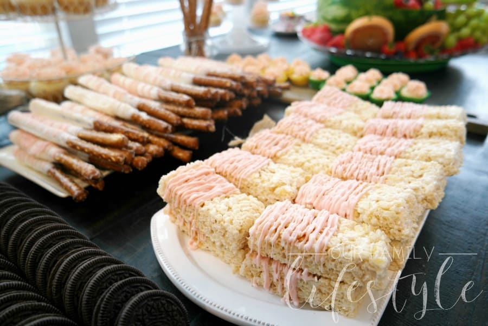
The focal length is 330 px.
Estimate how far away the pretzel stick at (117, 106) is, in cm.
42.1
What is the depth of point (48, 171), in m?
0.33
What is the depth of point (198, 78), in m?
0.54
